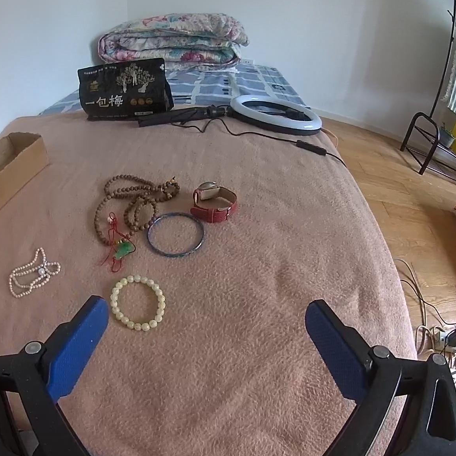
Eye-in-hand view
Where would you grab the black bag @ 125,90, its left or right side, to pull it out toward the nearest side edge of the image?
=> Left
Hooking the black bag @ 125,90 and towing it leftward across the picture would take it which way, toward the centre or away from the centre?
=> Away from the centre
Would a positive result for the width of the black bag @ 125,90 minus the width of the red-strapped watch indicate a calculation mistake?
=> No
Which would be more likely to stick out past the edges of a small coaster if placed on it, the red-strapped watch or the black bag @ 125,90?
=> The black bag
